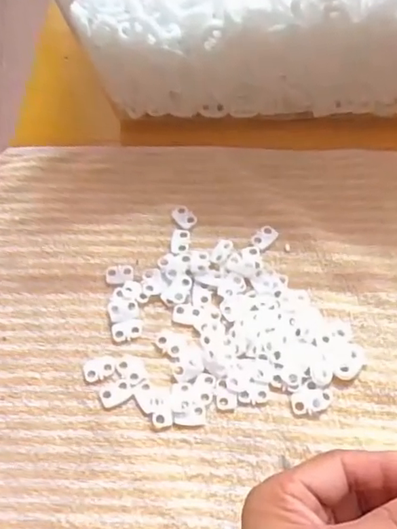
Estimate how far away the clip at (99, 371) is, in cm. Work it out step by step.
Opposite edges: (82, 369), (115, 369)
Real span ≈ 2.0 cm
Span in pixels = 115 − 82 = 33 px
Focal length ≈ 540 px
Depth = focal length × real span ÷ span in pixels = 540 × 2.0 ÷ 33 = 32.7 cm
